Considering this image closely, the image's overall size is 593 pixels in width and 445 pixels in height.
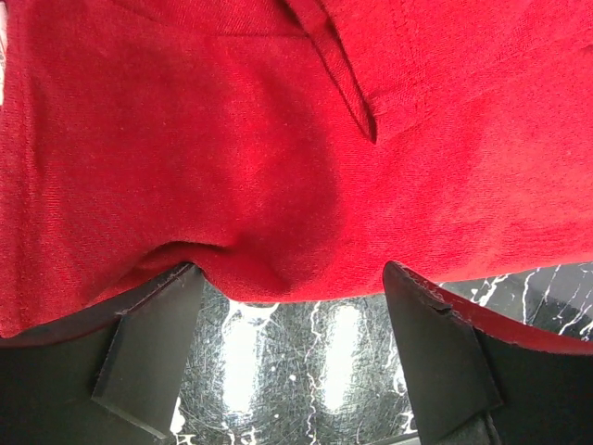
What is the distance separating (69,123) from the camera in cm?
11.3

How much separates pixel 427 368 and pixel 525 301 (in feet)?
0.60

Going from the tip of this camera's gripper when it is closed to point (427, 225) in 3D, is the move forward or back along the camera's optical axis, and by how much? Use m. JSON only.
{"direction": "forward", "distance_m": 0.021}

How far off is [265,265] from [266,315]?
3.8cm

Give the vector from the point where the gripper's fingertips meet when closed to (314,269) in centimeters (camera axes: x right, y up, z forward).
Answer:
(0.9, 0.1, 0.6)

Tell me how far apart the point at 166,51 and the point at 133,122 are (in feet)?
0.08

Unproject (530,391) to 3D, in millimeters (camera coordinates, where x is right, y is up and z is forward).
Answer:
(38, -27, 59)

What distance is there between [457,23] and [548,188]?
0.11m

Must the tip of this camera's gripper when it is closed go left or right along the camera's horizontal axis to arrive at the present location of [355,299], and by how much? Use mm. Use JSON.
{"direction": "right", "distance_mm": 32}

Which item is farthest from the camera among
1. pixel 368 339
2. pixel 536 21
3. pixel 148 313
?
pixel 368 339

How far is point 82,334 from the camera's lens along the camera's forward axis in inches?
2.85

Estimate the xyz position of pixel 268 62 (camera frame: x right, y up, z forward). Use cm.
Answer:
(-1.0, 5.6, 12.3)

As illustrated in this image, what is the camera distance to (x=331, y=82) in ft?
0.43

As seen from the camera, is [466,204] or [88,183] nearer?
[88,183]

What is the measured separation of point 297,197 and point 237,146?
0.107 ft

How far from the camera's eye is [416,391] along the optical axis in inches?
4.38

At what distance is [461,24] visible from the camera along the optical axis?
134 mm

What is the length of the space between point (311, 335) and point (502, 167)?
12.7 cm

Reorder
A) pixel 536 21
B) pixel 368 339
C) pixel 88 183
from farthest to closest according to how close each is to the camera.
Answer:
pixel 368 339 → pixel 536 21 → pixel 88 183

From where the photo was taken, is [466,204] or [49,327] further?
[466,204]

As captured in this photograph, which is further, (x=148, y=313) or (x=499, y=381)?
(x=148, y=313)

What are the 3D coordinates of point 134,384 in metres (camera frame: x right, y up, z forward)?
(-0.039, -0.038, 0.086)

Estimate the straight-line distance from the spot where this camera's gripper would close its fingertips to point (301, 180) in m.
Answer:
0.04

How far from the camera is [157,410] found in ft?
0.33

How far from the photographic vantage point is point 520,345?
6.8 centimetres

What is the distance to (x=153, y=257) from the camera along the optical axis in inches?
5.37

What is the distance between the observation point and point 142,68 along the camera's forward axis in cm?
11.4
